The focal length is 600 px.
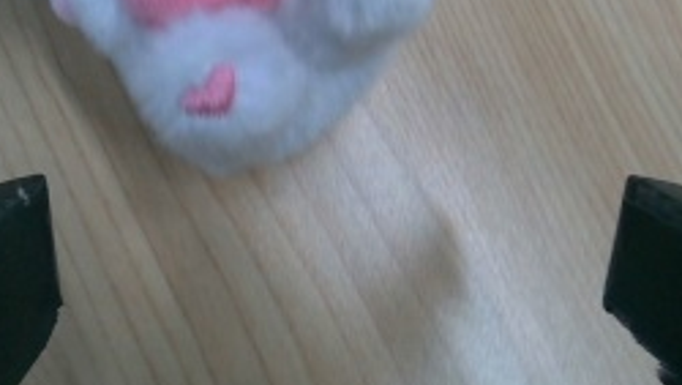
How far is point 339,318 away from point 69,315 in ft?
0.187

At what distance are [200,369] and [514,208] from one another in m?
0.078

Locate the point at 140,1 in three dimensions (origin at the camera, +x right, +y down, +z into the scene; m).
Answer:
(-0.032, -0.031, 0.091)

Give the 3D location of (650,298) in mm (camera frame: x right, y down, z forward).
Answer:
(42, 14, 86)

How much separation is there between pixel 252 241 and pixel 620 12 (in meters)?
0.105

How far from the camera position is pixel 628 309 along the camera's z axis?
9.0 cm

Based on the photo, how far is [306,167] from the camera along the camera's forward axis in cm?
13.2

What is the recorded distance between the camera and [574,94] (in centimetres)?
14.5

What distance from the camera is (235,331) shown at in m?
0.126

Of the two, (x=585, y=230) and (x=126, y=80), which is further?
(x=585, y=230)

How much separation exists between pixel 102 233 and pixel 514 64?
102 mm

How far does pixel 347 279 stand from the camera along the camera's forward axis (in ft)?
0.430

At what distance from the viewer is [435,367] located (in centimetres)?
13.3

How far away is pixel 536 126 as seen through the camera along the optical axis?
14.3cm

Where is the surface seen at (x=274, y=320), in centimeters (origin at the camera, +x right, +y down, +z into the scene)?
(-1.5, 2.7, 12.7)

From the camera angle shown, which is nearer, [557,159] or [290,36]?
[290,36]

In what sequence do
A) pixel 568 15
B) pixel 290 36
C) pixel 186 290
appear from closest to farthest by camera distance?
pixel 290 36 < pixel 186 290 < pixel 568 15

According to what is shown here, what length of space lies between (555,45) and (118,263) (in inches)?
4.44

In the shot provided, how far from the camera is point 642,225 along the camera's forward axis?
8.6cm

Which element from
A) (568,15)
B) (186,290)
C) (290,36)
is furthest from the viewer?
(568,15)

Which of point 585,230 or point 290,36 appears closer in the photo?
point 290,36

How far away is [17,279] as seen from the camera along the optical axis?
0.245 ft
